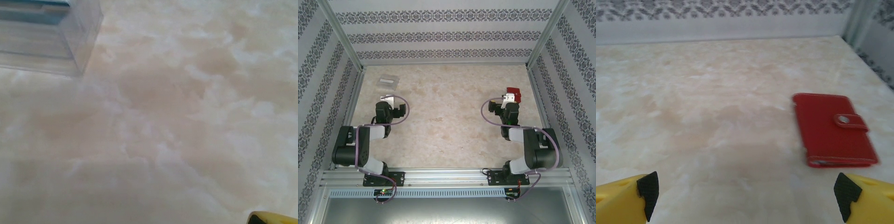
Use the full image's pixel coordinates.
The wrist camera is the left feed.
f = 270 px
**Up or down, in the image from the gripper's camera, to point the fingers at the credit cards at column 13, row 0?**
up

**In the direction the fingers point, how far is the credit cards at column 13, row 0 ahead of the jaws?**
145 millimetres

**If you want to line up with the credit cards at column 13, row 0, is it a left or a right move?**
left

